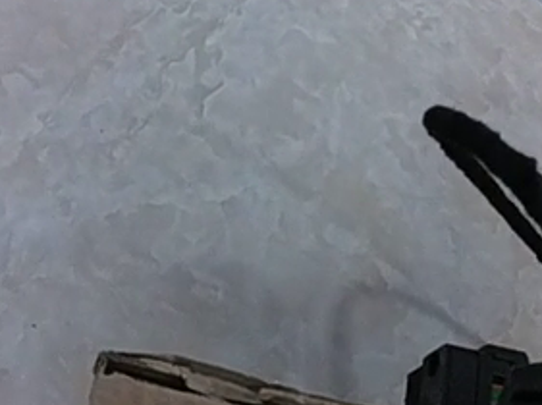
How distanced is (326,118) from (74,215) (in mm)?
153

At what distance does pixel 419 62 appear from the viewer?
431 millimetres

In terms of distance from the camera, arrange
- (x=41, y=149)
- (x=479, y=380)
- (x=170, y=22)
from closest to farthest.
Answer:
(x=479, y=380)
(x=41, y=149)
(x=170, y=22)

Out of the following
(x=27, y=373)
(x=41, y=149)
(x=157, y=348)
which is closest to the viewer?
(x=27, y=373)

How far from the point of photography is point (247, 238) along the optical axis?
0.329 metres

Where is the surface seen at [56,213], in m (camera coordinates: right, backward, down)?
(-0.098, -0.304, 0.006)

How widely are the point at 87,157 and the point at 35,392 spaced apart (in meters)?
0.115

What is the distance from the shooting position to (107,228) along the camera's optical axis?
1.012 feet

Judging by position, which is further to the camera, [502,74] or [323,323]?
[502,74]

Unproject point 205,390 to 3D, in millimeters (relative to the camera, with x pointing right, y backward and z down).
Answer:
(-11, -112, 32)

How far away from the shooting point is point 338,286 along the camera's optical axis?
0.334 meters

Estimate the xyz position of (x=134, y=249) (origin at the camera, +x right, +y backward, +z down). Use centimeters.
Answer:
(-6.3, -30.7, 2.2)

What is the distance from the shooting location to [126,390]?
0.369 feet

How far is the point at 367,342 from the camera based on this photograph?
0.323 metres

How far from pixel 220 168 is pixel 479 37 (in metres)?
0.236

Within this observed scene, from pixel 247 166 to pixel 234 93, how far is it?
0.046m

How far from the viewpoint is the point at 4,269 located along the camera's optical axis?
28.3cm

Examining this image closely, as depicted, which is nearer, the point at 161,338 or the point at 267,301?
the point at 161,338

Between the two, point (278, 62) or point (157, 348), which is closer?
point (157, 348)

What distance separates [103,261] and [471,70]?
281 millimetres

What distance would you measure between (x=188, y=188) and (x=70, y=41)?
0.343ft

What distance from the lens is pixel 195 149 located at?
0.344 m

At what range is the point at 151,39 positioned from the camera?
36.8 cm
